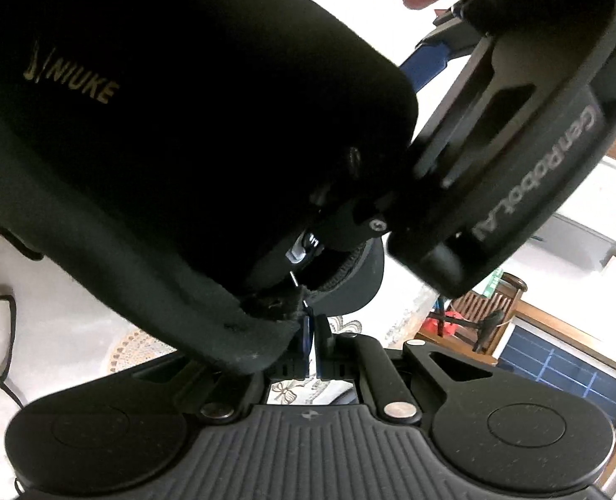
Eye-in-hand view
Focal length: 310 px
Need depth of point (551, 243) from the camera. -> Roughly 66.4 inches.
how far point (402, 390) from point (551, 243) -> Close to 91.6 inches.
Estimate depth: point (402, 390). -> It's 2.5 inches away.
Of the two, point (517, 279) and point (562, 228), which one is farther back? -> Point (517, 279), by depth.
